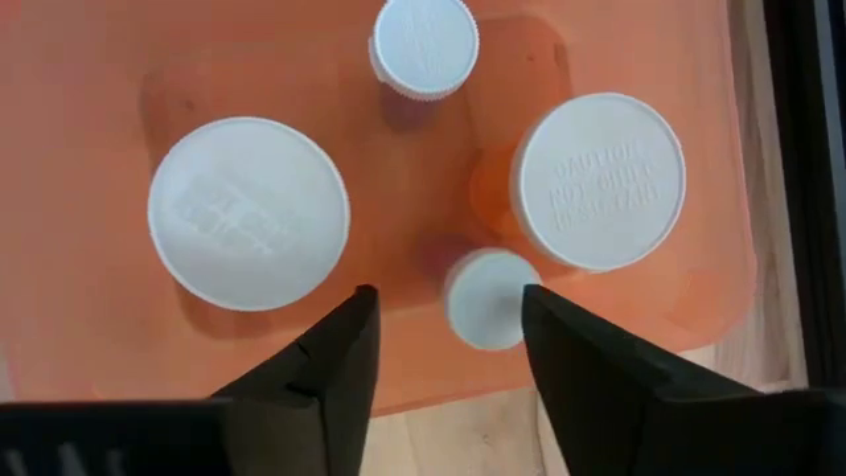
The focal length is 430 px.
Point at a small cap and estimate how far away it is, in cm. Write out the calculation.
Position in the image: (489, 298)
Edges: (472, 347), (502, 250)
Apparent span = sqrt((502 - 472)**2 + (347 - 250)**2) = 102 px
Physical span ~ 2.6 cm
Depth = focal length * physical span / apparent span = 430 * 2.6 / 102 = 11.0 cm
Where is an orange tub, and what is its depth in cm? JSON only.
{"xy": [120, 79], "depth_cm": 15.3}
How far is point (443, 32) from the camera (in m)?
0.104
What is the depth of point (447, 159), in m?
0.168
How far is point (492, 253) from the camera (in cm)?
11.0
